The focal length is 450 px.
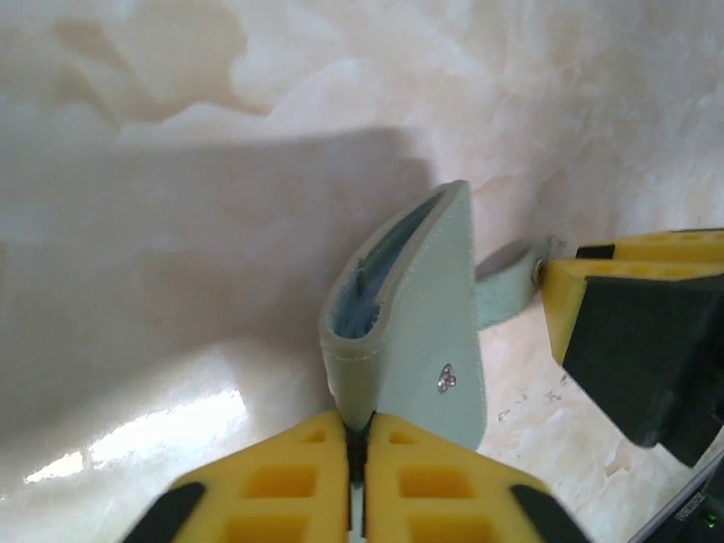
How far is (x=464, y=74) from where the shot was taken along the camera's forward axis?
14.8 centimetres

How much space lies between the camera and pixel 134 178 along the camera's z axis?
9.9cm

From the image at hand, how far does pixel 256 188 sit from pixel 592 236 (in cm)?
16.6

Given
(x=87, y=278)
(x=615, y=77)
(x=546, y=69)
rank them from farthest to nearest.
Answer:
(x=615, y=77) → (x=546, y=69) → (x=87, y=278)

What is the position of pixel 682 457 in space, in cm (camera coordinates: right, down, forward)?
(10.2, 5.6, 13.6)

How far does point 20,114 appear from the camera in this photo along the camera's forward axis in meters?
0.086

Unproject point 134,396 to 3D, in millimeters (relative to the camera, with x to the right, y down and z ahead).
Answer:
(-53, 29, 106)

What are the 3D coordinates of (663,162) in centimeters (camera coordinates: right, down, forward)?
(16.5, -6.0, 23.5)

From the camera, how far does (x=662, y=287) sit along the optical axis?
0.124 meters

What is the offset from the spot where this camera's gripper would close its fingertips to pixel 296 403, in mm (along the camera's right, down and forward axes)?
(-18, 4, 38)

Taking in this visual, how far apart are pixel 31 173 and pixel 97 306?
0.099 ft

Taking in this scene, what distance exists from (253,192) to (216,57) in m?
0.033

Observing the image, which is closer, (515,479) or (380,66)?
(515,479)

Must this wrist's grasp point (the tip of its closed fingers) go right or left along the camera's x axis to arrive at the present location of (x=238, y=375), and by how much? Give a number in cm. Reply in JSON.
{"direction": "left", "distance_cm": 3.2}

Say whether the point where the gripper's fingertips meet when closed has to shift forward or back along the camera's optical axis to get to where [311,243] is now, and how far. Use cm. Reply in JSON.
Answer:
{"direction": "forward", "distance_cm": 3.2}

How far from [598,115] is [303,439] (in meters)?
0.193

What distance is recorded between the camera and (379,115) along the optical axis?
13.2cm

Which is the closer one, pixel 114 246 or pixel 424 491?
pixel 424 491

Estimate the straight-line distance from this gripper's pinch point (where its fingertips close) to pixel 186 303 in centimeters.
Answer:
5.3

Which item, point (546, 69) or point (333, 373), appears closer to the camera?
point (333, 373)

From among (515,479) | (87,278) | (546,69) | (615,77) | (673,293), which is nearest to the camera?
(515,479)

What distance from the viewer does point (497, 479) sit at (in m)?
0.065

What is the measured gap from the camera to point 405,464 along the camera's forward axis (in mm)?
70

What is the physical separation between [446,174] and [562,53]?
0.256 ft

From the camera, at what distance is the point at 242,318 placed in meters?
0.119

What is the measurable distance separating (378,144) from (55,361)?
10.0 centimetres

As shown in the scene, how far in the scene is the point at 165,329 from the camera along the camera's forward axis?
10.8cm
